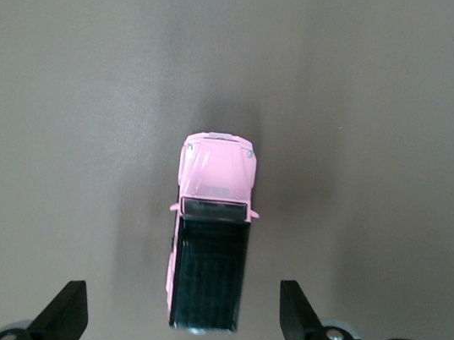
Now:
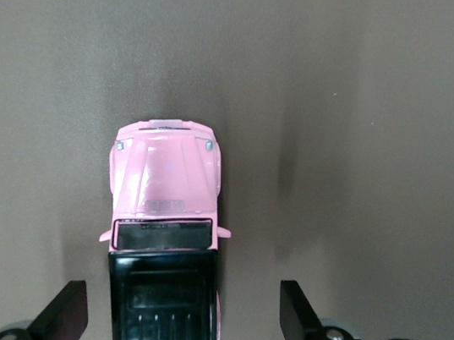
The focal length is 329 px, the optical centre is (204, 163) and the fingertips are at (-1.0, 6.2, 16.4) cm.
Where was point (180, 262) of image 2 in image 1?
[225, 228]
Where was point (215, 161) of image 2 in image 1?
[252, 165]
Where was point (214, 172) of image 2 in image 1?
[251, 173]
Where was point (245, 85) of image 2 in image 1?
[276, 115]
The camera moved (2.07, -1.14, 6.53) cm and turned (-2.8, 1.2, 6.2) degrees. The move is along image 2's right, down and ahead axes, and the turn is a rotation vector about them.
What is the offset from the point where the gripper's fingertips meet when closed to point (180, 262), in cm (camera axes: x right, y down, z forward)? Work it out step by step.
Match in image 1: (225, 228)
Lens distortion: small
With the camera's turn undone = (225, 228) rotated by (2.8, -1.2, -6.2) degrees = (224, 209)
Parallax in y = 209 - 262 = -53 px
Pixels from centre = 209 - 163 = 46 px
Depth = (focal length · move down - pixels from centre · move ahead) / parallax = (329 · (-1.14) - 46 · 6.53) / (-53) = (-375.06 - 300.38) / (-53) = -675.44 / (-53) = 12.7 cm
Right of the camera = (x - centre x) · depth / focal length = (180 - 204) · 12.7 / 329 = -0.9 cm
Down from the camera = (y - centre y) · depth / focal length = (262 - 163) · 12.7 / 329 = 3.8 cm
Offset = (right, down, depth) - fingertips = (-0.9, 3.8, 12.7) - (-1.0, 6.2, 16.4) = (0.1, -2.4, -3.7) cm
Is that point where the fingertips would close? no
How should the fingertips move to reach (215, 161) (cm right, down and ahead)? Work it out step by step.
Match in image 1: (252, 165)
Lens distortion: small
With the camera's turn undone = (252, 165) rotated by (2.8, -1.2, -6.2) degrees = (244, 144)
Parallax in x = 244 - 215 = 29 px
Pixels from centre = 244 - 204 = 40 px
Depth = (focal length · move right - pixels from centre · move ahead) / parallax = (329 · 2.07 - 40 · 6.53) / 29 = (681.03 - 261.2) / 29 = 419.83 / 29 = 14.5 cm
Right of the camera = (x - centre x) · depth / focal length = (215 - 204) · 14.5 / 329 = 0.5 cm
Down from the camera = (y - centre y) · depth / focal length = (161 - 163) · 14.5 / 329 = -0.1 cm
Offset = (right, down, depth) - fingertips = (0.5, -0.1, 14.5) - (-1.0, 6.2, 16.4) = (1.5, -6.3, -1.9) cm
Is that point where the fingertips would close? no
